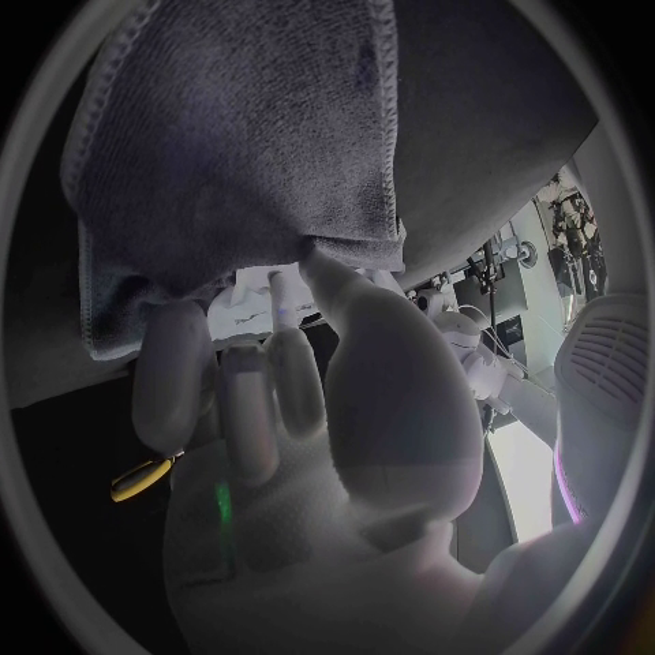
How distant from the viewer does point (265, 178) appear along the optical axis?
2.27 inches

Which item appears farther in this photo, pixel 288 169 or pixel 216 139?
pixel 288 169

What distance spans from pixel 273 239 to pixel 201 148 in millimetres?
56

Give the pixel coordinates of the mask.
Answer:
(253, 288)

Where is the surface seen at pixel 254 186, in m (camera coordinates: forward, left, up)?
(0.059, 0.025, 0.042)

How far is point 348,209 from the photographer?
89mm

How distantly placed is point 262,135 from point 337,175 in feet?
0.118

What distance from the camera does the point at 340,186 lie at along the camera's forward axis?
7.4 cm

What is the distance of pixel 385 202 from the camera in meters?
0.084

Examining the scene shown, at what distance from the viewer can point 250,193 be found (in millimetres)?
61

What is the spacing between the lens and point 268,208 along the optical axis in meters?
0.072

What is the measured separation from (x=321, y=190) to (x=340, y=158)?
0.016 m

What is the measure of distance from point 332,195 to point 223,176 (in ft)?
0.161

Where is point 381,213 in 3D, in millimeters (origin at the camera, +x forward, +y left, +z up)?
(90, -32, 49)

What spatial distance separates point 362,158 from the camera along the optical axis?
0.062 metres

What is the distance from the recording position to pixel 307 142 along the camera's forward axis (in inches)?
1.98
